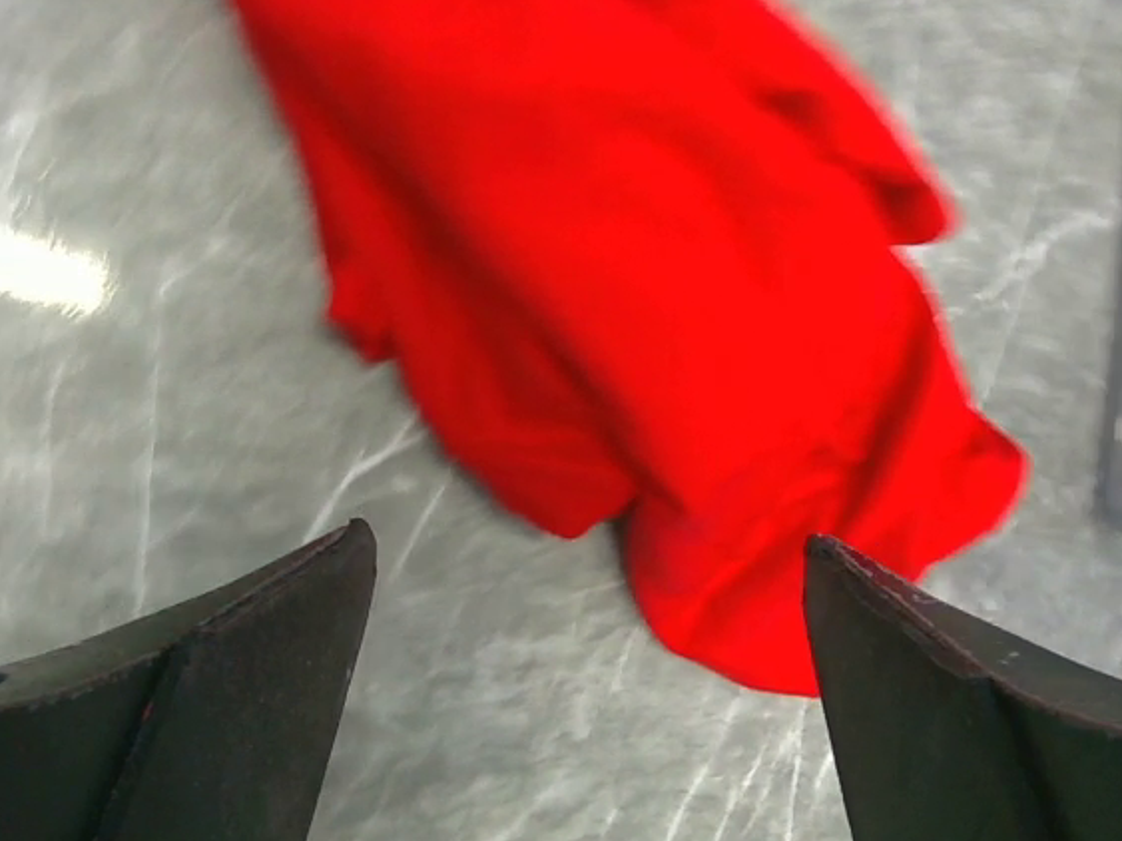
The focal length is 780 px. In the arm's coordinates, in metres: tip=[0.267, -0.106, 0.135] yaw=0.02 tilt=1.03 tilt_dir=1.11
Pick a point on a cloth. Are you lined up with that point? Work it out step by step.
Cloth: at (612, 206)
Spot straight below the gripper: (362, 502)
Gap right in the picture ≈ 0.044 m
Gap up in the picture ≈ 0.085 m
Picture right, in the arm's axes = (cos(yaw), sin(yaw)) = (cos(0.02), sin(0.02)) = (1.000, 0.020)
Picture up, in the arm's axes = (-sin(yaw), cos(yaw)) = (-0.020, 1.000)
Move = gap right * picture right + gap up * picture up = 0.044 * (1.000, 0.020) + 0.085 * (-0.020, 1.000) = (0.042, 0.086) m
Goal = tip + move = (0.267, -0.106) + (0.042, 0.086) = (0.309, -0.020) m
Length of the move = sqrt(0.042^2 + 0.086^2) = 0.096 m
Lined up (within 0.02 m)? 0.096 >= 0.02, so no
